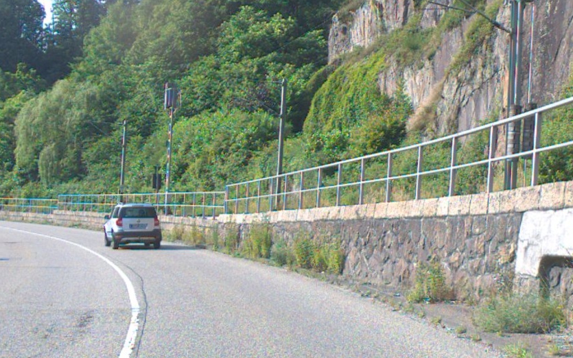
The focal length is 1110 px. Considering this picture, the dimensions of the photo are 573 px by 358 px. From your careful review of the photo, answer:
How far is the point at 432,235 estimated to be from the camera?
1941cm

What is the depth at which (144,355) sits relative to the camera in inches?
481

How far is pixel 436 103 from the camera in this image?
50265 mm

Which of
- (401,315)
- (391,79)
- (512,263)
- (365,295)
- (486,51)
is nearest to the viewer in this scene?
(512,263)

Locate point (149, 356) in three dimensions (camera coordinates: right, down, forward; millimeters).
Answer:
(-1475, 1839, 12043)

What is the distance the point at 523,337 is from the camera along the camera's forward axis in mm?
12612

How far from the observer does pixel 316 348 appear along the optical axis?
1263 cm

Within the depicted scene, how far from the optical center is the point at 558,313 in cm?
1329

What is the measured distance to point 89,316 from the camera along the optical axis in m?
16.9

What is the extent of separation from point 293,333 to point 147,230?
87.5 ft

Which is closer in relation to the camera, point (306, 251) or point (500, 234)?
point (500, 234)

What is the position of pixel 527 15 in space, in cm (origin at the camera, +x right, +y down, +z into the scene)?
(884, -574, 4051)

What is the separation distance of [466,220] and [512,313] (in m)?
4.52

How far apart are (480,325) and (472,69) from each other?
34.3 meters

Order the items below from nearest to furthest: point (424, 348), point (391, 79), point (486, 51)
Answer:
point (424, 348) → point (486, 51) → point (391, 79)

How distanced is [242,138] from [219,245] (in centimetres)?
3601

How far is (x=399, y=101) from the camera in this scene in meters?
53.8

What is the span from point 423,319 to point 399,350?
3493 mm

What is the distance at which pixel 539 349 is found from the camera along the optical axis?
1139cm

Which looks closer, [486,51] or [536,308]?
[536,308]

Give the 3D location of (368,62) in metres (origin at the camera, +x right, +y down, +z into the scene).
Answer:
(5.16, -6.93, 69.20)

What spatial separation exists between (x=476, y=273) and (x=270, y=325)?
12.0 ft

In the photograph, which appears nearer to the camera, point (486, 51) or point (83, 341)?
point (83, 341)
